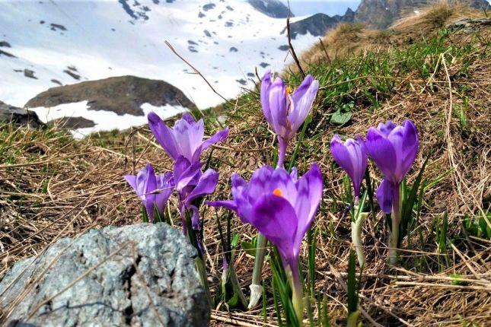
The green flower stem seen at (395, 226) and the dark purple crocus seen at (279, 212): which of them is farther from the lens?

the green flower stem

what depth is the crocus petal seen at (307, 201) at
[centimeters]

33.9 centimeters

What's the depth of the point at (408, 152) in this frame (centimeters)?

40.0 centimeters

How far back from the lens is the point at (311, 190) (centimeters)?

33.9 centimeters

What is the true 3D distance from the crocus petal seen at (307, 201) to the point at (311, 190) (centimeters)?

0.6 centimeters

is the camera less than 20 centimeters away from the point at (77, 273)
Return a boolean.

false

